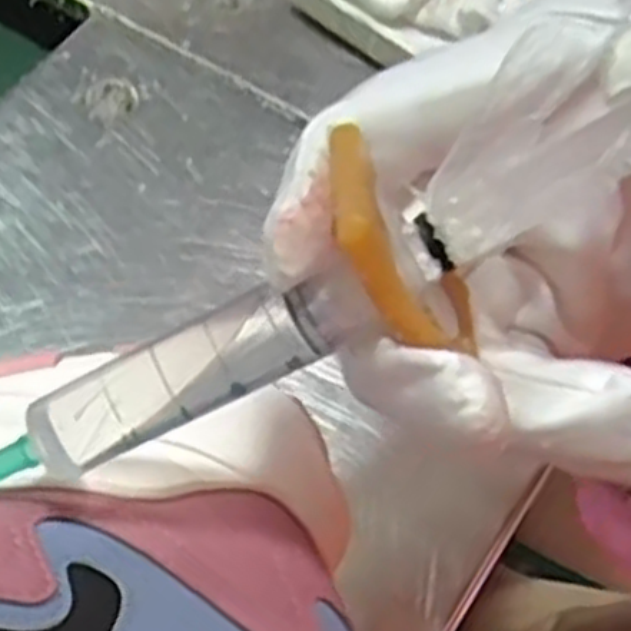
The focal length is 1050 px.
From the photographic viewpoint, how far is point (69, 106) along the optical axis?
0.392 m

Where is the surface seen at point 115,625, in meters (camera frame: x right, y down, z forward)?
(-0.037, 0.058, 0.189)

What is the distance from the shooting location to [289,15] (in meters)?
0.431

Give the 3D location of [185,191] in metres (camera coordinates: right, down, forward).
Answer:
(-0.046, -0.043, 0.373)

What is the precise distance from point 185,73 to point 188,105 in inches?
0.58

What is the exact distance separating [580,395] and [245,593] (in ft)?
0.253

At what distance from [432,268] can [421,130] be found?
2.9 cm

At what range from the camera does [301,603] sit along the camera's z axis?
0.219 metres

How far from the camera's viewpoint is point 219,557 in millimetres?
213

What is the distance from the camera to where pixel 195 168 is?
38.1 centimetres

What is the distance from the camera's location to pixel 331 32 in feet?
1.390

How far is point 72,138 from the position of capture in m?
0.384

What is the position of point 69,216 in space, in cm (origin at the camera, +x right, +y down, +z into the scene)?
(-8.6, -3.4, 36.5)

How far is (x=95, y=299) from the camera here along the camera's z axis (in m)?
0.346

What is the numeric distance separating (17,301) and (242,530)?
156mm

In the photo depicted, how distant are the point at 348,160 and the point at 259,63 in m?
0.256

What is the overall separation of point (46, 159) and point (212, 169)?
60 mm

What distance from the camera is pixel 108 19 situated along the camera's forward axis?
0.416 metres
